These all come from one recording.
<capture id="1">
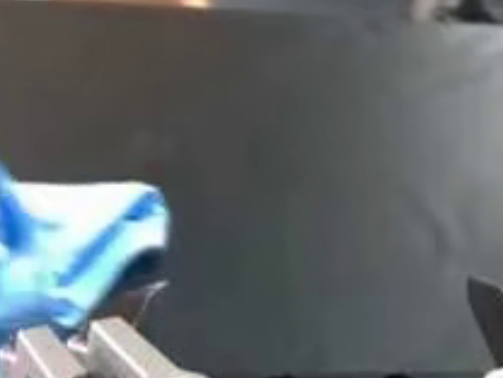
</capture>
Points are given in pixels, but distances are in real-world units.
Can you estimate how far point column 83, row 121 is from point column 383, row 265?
~23.4 cm.
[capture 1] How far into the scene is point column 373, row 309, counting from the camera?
~35.9 cm.
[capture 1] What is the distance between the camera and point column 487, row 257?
~38.6 cm.
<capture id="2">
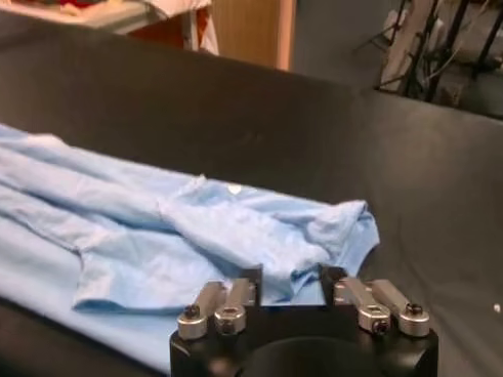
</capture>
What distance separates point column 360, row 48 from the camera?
~319.7 cm.
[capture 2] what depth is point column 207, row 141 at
~47.1 cm.
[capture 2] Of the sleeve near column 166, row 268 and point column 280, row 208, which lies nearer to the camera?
The sleeve near column 166, row 268.
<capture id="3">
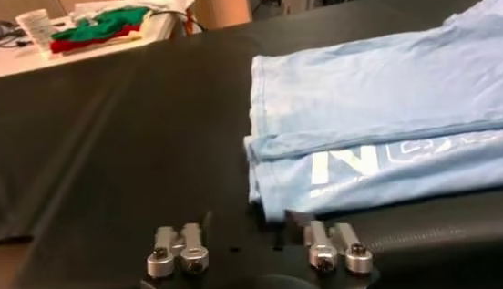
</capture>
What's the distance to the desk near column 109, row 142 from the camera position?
~40.4 cm.
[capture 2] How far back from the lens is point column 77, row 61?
~67.4 cm.
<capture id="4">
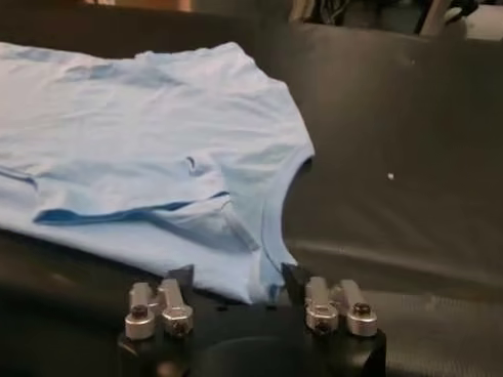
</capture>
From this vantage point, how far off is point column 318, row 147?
~41.4 cm.
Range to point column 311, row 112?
~46.5 cm.
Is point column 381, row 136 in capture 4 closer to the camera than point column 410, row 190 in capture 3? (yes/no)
No.
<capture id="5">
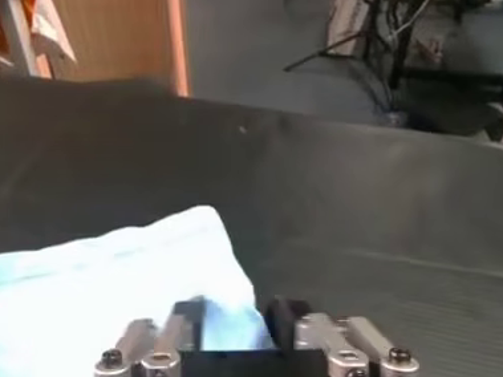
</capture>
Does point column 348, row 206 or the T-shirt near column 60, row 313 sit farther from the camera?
Point column 348, row 206.
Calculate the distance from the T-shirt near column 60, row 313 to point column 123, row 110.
~19.0 cm.
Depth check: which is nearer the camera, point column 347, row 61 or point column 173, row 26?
Point column 173, row 26.
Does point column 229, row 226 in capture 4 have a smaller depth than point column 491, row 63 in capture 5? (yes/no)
Yes.
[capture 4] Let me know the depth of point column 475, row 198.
~36.4 cm.
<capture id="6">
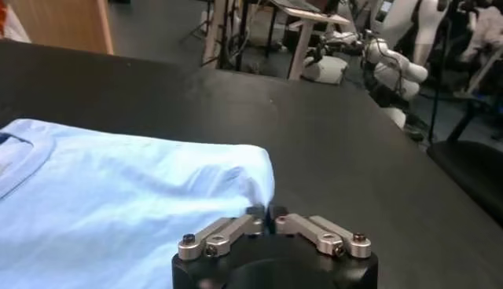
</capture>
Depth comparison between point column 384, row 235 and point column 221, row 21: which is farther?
Point column 221, row 21.
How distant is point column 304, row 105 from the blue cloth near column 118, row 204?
~36.5 cm.
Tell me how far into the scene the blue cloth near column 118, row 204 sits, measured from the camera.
~23.6 cm.
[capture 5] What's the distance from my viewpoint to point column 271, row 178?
~30.9 cm.
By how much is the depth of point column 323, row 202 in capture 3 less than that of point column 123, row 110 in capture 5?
10.6 cm.
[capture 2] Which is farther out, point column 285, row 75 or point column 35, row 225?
Point column 285, row 75.
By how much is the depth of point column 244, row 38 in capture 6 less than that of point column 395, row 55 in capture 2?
41.1 cm.
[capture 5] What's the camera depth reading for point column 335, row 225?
~27.6 cm.
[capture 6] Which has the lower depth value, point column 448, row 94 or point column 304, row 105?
Point column 304, row 105.
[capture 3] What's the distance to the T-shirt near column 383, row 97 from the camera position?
~36.8 cm.
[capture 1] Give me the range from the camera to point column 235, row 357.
~33.8 cm.
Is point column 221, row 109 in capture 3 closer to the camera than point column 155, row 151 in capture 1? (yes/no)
Yes.
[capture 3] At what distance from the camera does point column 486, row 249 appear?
~21.9 cm.
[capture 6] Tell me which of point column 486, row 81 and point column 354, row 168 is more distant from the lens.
Point column 486, row 81.
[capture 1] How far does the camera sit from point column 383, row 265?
~38.4 cm.
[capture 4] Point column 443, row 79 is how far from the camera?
~54.4 cm.
